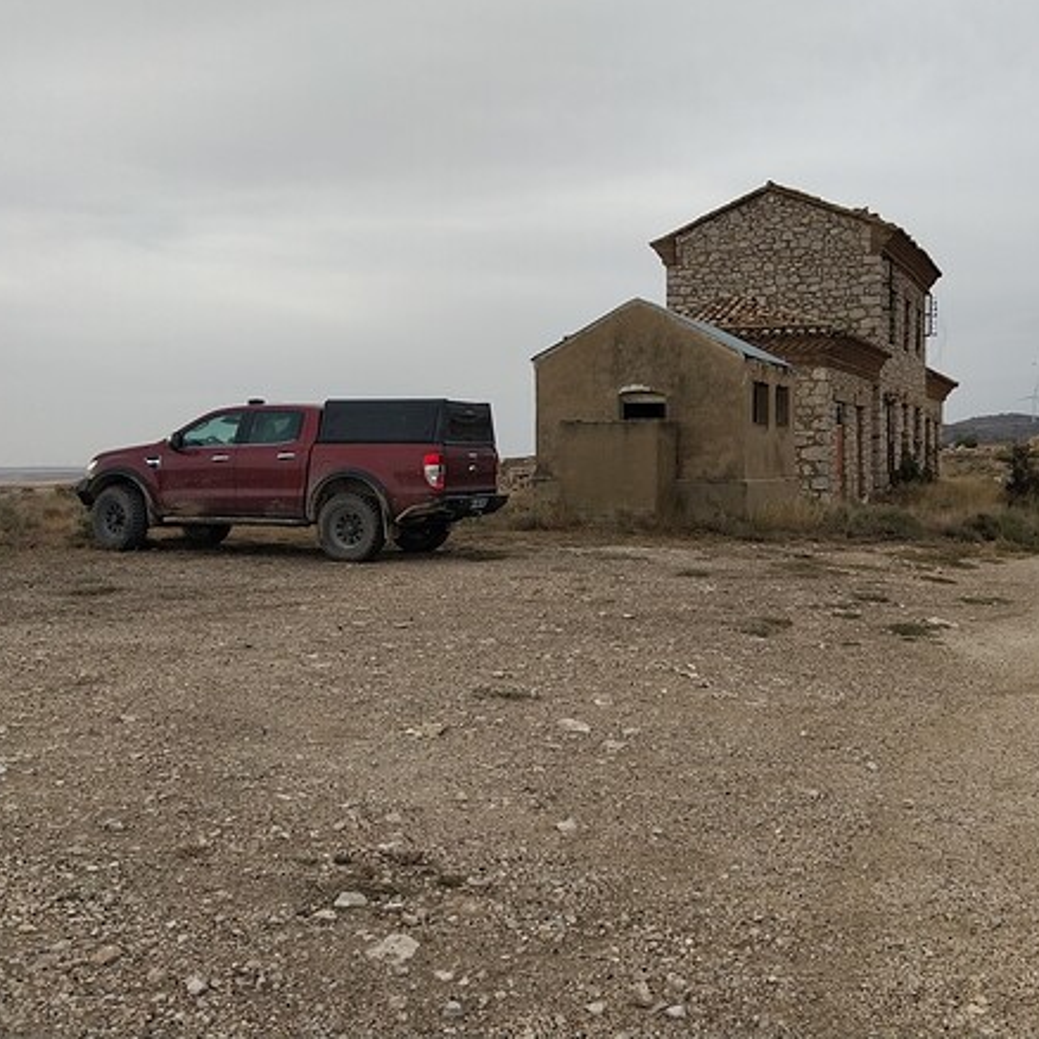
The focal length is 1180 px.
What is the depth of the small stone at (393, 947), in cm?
397.1
